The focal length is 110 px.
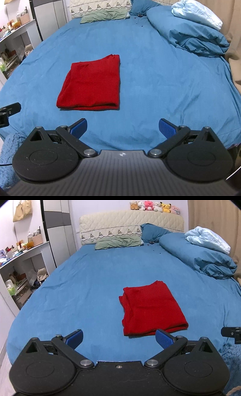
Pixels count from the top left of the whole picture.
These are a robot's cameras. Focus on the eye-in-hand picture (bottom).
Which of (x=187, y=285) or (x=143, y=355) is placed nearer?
(x=143, y=355)

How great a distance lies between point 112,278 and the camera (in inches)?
25.16

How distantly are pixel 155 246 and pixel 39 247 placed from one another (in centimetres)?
136.5

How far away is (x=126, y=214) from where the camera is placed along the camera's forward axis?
1.348 m

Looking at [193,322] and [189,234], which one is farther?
[189,234]

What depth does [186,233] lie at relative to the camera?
2.689 ft

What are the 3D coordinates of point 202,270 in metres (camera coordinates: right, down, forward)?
(0.602, -0.256, 0.623)

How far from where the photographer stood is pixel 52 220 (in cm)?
91.3

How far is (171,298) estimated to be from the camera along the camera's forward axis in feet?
1.351

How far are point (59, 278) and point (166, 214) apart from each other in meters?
1.891

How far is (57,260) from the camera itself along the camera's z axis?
48.43 inches

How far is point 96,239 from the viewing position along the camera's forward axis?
161.7cm

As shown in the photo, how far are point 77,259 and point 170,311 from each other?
3.388 feet

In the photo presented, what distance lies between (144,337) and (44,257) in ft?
4.011

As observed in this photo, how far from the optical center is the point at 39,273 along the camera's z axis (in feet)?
3.201

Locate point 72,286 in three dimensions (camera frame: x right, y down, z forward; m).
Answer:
(-0.287, -0.111, 0.619)
